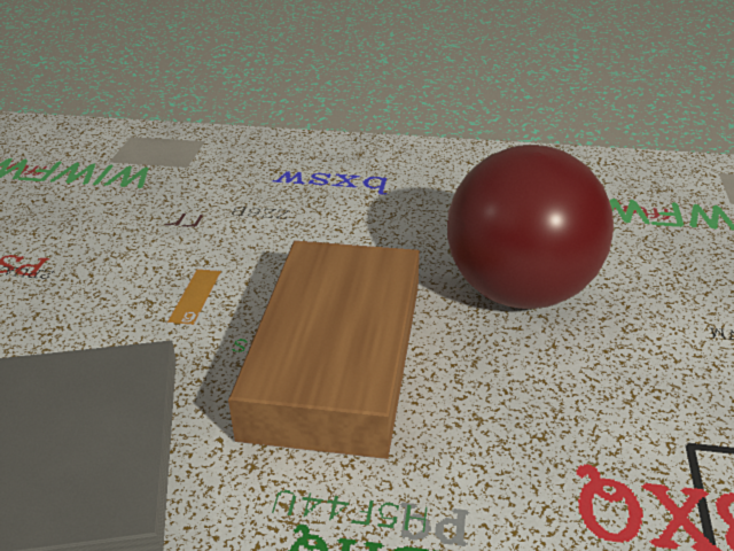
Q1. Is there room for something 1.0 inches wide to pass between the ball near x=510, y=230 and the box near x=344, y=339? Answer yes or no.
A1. no

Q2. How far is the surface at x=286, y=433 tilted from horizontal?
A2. 90 deg

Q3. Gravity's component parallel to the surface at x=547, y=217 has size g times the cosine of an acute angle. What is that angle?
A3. 40 deg

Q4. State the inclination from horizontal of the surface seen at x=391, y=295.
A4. 0 deg

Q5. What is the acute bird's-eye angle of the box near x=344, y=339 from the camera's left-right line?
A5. 81 deg

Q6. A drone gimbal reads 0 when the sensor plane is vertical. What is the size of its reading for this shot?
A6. 36 deg

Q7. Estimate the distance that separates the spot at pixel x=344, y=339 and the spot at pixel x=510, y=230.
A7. 2.9 inches

